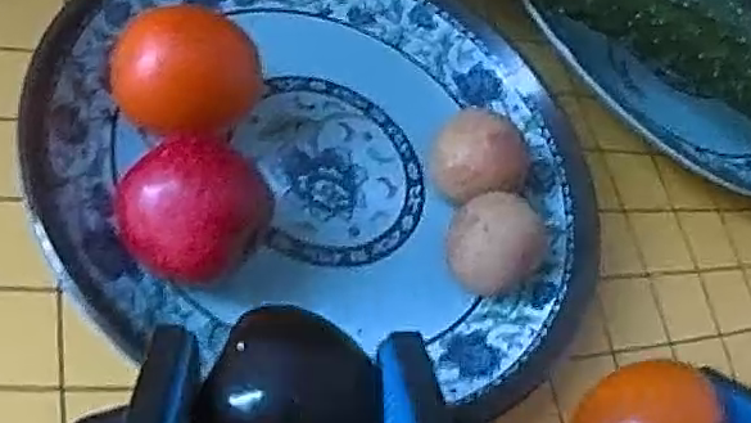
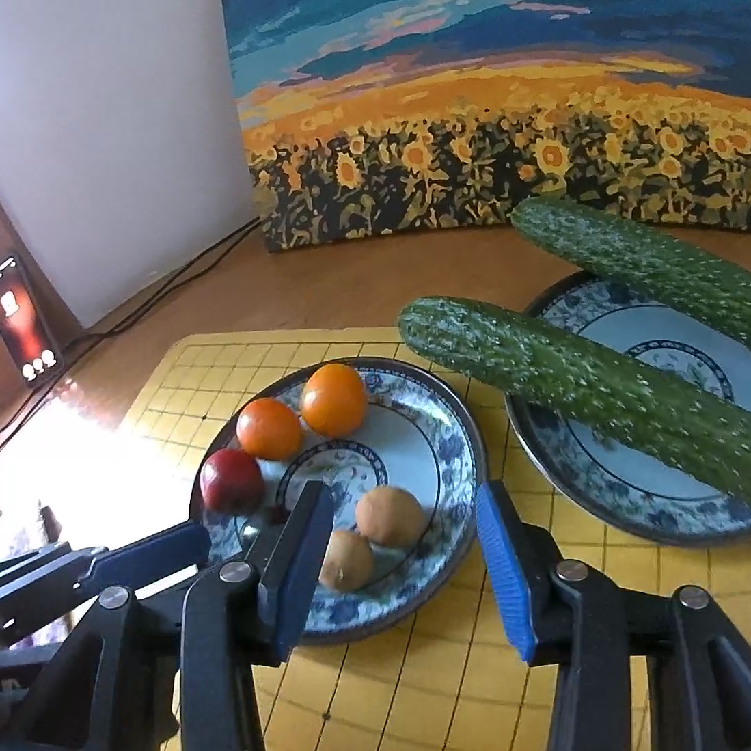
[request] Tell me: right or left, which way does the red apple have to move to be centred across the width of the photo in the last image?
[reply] right
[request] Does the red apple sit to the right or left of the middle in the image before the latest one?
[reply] left
